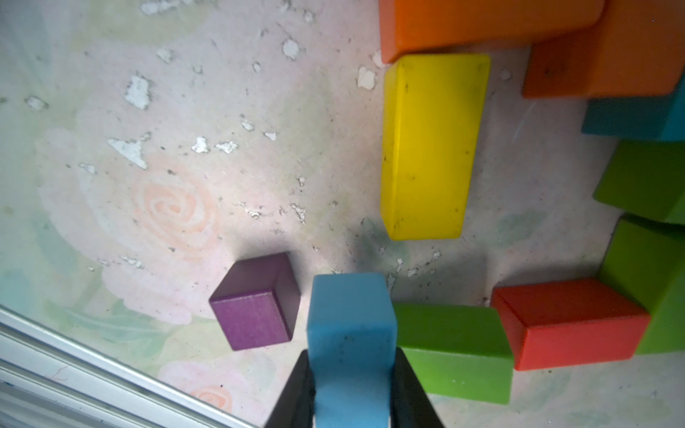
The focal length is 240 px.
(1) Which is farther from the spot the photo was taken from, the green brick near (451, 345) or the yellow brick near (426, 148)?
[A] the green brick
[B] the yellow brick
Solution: [A] the green brick
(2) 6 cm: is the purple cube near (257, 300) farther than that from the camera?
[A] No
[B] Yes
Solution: [B] Yes
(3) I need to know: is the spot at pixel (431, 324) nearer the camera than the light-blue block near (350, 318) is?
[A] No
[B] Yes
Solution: [A] No
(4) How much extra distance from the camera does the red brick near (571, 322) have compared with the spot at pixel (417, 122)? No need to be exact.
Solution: 4 cm
